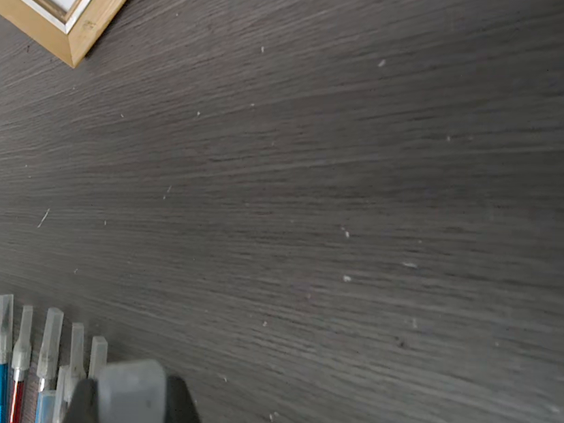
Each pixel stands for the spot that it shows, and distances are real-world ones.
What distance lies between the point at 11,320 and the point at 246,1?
0.283 m

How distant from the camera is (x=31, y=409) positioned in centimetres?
30.2

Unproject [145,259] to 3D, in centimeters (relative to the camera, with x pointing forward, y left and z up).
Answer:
(24.9, 7.5, -2.5)

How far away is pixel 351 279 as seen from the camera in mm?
181

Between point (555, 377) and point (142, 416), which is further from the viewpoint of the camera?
point (555, 377)

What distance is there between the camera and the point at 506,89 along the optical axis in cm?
15.5

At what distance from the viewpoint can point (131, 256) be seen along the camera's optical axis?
25.7cm

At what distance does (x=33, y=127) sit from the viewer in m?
0.346

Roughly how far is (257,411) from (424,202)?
0.102 metres

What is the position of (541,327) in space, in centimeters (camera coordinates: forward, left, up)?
(15.2, -6.4, -2.6)

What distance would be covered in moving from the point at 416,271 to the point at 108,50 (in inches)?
8.76

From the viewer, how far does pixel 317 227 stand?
0.622ft

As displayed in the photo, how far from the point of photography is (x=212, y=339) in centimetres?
21.9

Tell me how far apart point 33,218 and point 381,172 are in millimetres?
279

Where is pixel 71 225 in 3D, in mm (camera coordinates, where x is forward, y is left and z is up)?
(298, 145, -12)

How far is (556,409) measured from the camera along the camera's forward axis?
5.91 inches

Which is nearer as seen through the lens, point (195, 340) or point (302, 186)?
point (302, 186)

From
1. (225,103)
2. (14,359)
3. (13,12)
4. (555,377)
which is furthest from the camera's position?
(14,359)

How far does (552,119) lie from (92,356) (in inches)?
9.02

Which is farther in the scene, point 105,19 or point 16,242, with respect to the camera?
point 16,242

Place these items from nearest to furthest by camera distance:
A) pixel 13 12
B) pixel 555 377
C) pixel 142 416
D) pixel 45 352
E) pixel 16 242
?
pixel 142 416 → pixel 555 377 → pixel 13 12 → pixel 45 352 → pixel 16 242

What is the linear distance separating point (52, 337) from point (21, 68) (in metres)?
0.235

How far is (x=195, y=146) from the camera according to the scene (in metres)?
0.230
